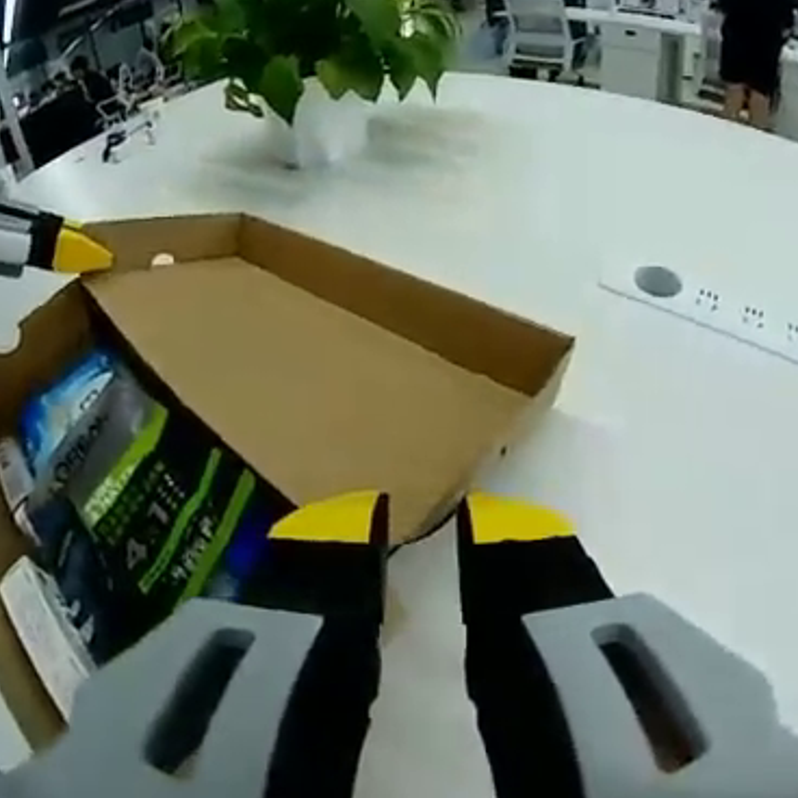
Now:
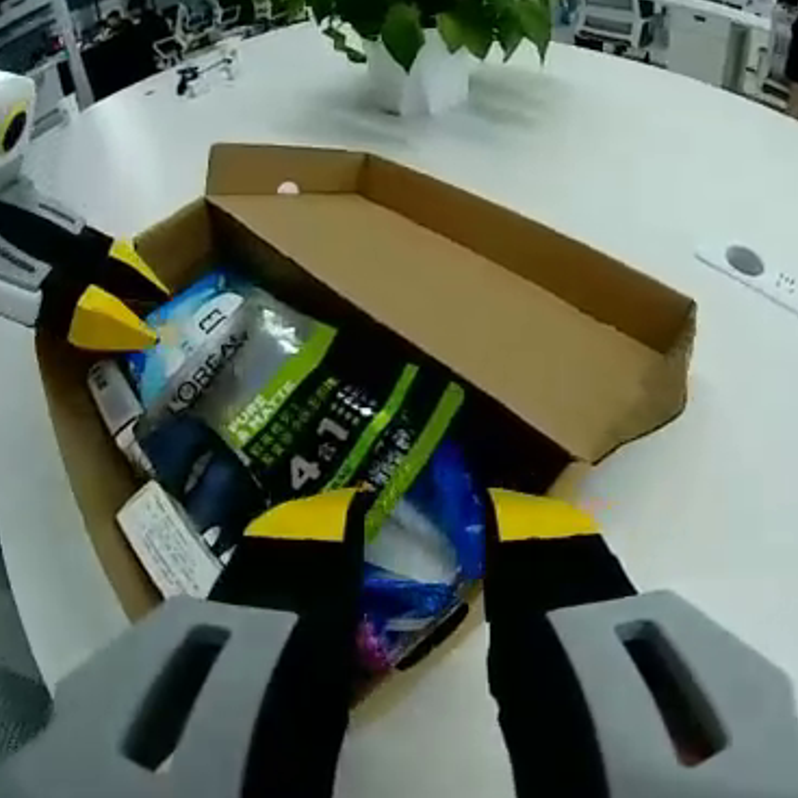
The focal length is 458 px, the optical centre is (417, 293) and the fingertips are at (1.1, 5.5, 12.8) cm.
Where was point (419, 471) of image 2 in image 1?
[216, 560]
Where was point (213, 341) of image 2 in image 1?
[84, 421]
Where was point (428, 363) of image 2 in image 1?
[227, 451]
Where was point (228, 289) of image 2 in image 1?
[108, 368]
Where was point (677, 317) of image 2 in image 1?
[551, 358]
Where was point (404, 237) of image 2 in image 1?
[277, 298]
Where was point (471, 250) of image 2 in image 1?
[341, 307]
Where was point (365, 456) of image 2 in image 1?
[178, 541]
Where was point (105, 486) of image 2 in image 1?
out of view
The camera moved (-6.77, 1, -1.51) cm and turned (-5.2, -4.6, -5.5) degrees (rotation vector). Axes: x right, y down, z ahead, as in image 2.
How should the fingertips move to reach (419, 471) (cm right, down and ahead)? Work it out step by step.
Match in image 1: (216, 560)
Lens distortion: too large to triangulate
Estimated depth ≈ 16.2 cm
Right of the camera ≈ 0.1 cm
Down from the camera ≈ 6.7 cm
Offset = (right, down, depth) - fingertips = (0.1, 6.7, 16.2) - (1.1, 5.5, 12.8) = (-1.0, 1.2, 3.4) cm
Between the fingers? no
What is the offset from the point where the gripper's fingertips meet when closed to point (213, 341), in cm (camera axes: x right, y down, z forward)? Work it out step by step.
Match in image 1: (84, 421)
Lens distortion: too large to triangulate
Estimated depth ≈ 24.6 cm
Right of the camera ≈ -11.8 cm
Down from the camera ≈ 2.8 cm
Offset = (right, down, depth) - fingertips = (-11.8, 2.8, 24.6) - (1.1, 5.5, 12.8) = (-12.9, -2.7, 11.8) cm
Between the fingers? no
